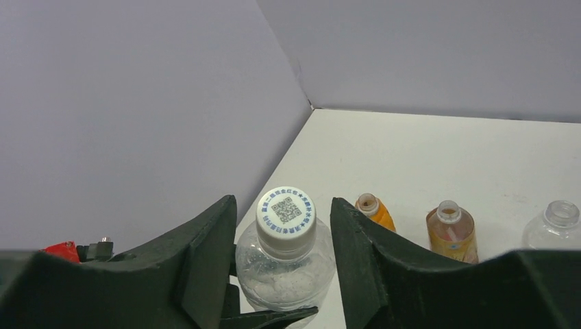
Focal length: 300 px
- Suppose a depth sensor read the small pale bottle at 551,232 as exactly as far away as the white cap at 285,209, and the reading for the white cap at 285,209 was accurate. Was the reading for the small pale bottle at 551,232 too high or too low?
= too low
- Turned a quarter turn clockwise, would the white cap at 285,209 sit above the small pale bottle at 551,232 in the picture?
= yes
- If the small pale bottle at 551,232 is tapped gently on its left side as the camera sees it, so it shifts a bit, are the orange bottle at 370,205 and the small pale bottle at 551,232 closer together or further apart afterwards?
= further apart
